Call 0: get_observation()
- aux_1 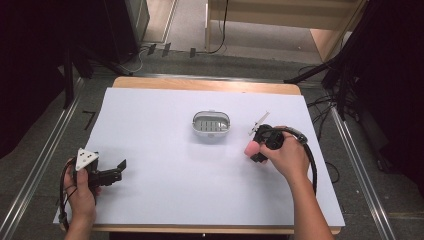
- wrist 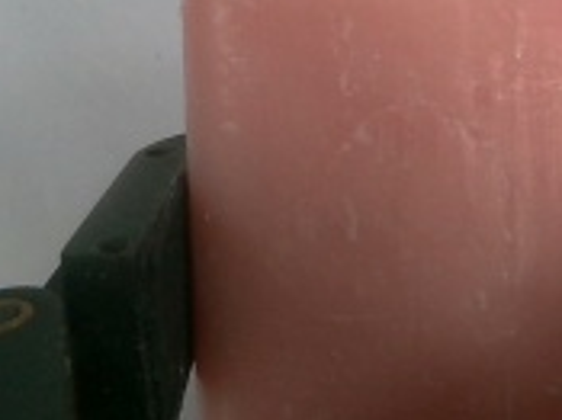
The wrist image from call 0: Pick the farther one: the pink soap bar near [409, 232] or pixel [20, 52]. Pixel [20, 52]
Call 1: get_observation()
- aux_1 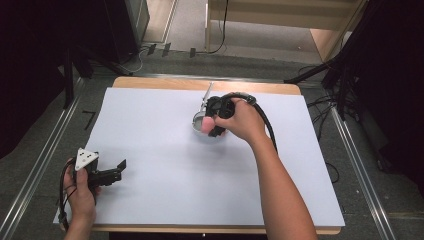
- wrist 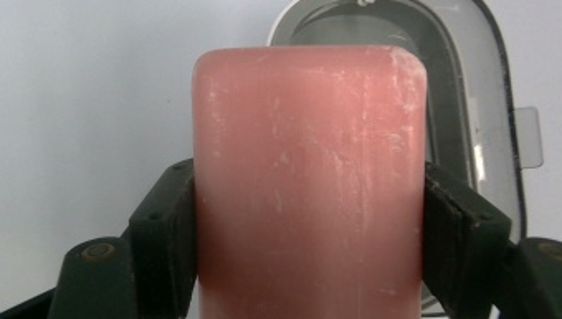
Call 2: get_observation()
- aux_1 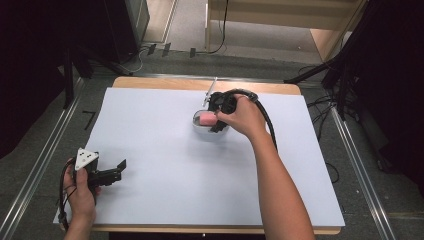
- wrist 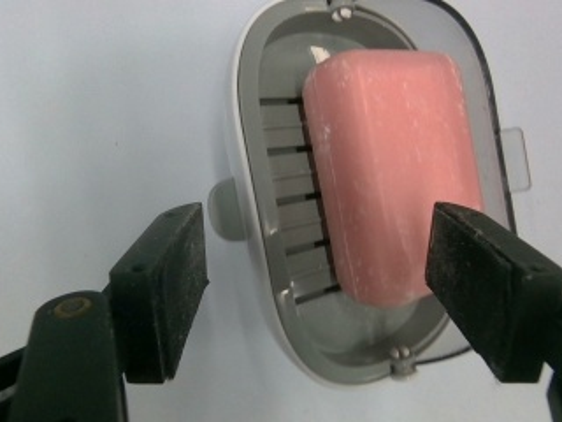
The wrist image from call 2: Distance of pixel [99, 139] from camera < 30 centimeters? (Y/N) Y
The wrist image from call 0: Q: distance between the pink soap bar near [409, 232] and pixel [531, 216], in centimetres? 1.3 centimeters
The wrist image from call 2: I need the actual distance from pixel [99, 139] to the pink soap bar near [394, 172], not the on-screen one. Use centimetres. 12.8 centimeters
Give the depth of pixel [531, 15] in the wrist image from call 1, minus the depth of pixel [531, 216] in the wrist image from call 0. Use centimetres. 11.1 centimeters
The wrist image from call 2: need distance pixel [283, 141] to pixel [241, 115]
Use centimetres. 2.1 centimeters
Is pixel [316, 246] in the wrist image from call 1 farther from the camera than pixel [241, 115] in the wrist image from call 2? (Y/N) N
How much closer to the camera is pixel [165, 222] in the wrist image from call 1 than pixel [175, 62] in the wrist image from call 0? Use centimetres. 6.2 centimeters
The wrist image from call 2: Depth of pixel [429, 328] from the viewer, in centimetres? 14.5 centimeters
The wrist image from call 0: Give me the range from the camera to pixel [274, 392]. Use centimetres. 8.3 centimeters
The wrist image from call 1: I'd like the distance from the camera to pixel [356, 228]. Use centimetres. 7.7 centimeters
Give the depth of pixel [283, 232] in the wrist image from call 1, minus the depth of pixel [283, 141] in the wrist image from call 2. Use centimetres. -7.0 centimeters
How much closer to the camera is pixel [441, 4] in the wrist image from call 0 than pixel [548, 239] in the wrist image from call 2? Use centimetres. 10.3 centimeters
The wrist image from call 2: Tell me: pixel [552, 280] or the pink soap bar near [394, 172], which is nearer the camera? Pixel [552, 280]
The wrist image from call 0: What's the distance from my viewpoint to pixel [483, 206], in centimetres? 7.4 centimeters
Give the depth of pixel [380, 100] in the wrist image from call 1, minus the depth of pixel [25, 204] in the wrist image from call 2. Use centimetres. -9.5 centimeters
